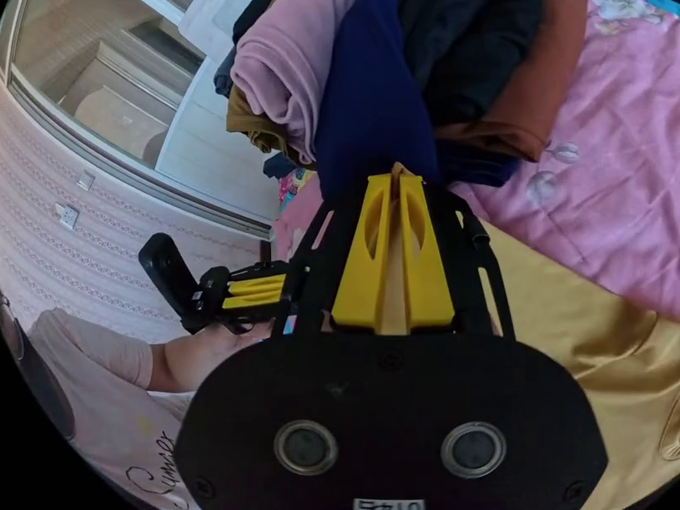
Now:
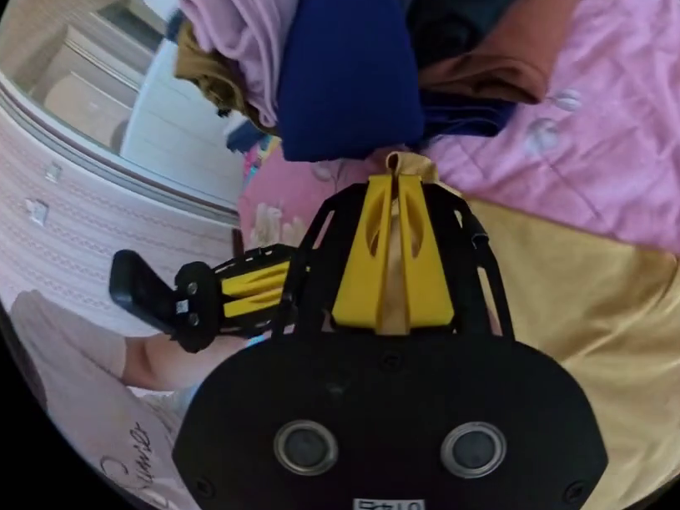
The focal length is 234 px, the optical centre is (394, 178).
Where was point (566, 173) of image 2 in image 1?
[560, 221]
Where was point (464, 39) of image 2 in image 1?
[471, 114]
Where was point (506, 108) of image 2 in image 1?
[511, 163]
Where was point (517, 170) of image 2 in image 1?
[519, 216]
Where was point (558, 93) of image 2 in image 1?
[558, 146]
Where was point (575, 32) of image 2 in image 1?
[579, 82]
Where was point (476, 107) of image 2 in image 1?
[485, 161]
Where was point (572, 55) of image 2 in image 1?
[574, 107]
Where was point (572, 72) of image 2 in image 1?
[572, 125]
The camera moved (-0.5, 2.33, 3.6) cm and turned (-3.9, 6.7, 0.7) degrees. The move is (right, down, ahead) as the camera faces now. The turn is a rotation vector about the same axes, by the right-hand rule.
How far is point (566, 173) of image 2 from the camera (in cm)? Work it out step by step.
Match in image 1: (560, 221)
Lens distortion: too large to triangulate
Estimated depth ≈ 12.7 cm
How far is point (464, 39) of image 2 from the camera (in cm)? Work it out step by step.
Match in image 1: (471, 114)
Lens distortion: too large to triangulate
Estimated depth ≈ 11.5 cm
